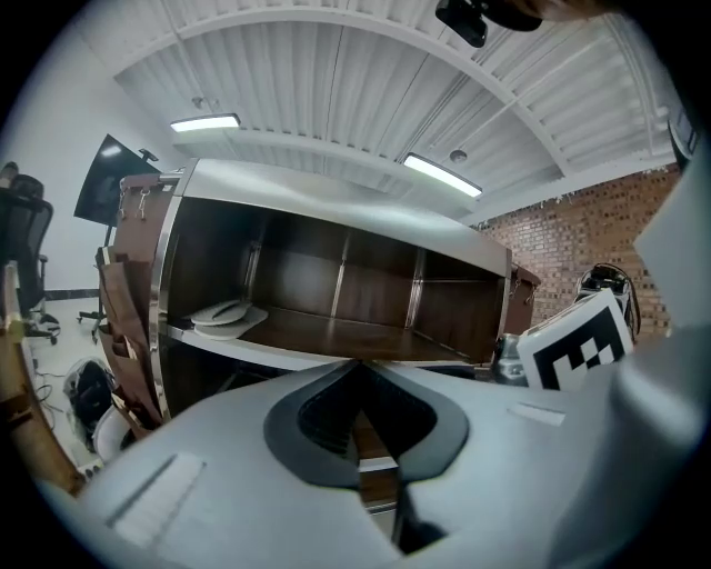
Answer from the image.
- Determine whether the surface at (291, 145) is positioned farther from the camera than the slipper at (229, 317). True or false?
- true
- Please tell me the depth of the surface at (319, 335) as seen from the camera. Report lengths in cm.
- 40.7 cm
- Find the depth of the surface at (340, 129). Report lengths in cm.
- 176.8 cm
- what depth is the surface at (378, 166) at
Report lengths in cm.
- 219.1 cm
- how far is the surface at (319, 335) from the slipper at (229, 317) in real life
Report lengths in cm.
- 21.2 cm
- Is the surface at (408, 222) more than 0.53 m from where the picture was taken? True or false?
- false
